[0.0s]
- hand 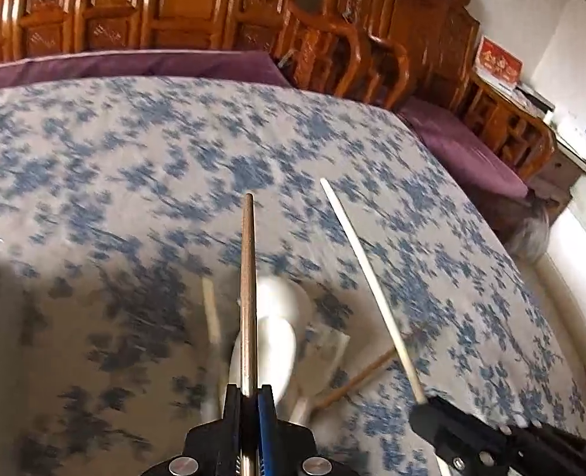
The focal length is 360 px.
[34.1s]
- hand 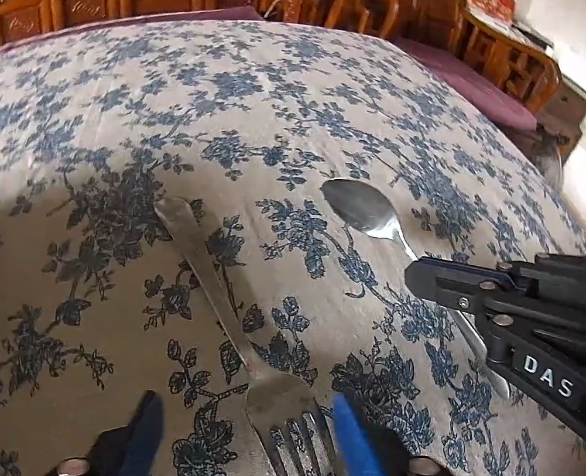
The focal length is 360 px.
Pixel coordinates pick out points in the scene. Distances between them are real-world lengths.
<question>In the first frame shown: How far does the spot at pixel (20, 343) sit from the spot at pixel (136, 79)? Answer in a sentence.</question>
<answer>The vector from the spot at pixel (136, 79) to the spot at pixel (20, 343) has a length of 18.5 inches.</answer>
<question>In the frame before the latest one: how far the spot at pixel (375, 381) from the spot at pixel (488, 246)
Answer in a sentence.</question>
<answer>The distance from the spot at pixel (375, 381) to the spot at pixel (488, 246) is 12.1 inches.</answer>
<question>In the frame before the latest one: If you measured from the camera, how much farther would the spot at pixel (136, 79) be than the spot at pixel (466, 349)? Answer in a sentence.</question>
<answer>The spot at pixel (136, 79) sits deeper in the scene than the spot at pixel (466, 349), by 8.3 inches.</answer>
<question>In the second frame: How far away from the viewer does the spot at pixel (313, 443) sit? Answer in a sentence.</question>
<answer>The camera is separated from the spot at pixel (313, 443) by 4.8 inches.</answer>
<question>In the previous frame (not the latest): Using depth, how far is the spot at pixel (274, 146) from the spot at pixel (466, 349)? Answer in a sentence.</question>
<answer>The spot at pixel (466, 349) lies at a distance from the spot at pixel (274, 146) of about 12.5 inches.</answer>
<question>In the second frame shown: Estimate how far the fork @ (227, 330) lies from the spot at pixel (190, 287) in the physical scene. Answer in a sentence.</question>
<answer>From the spot at pixel (190, 287) to the fork @ (227, 330) it is 1.1 inches.</answer>
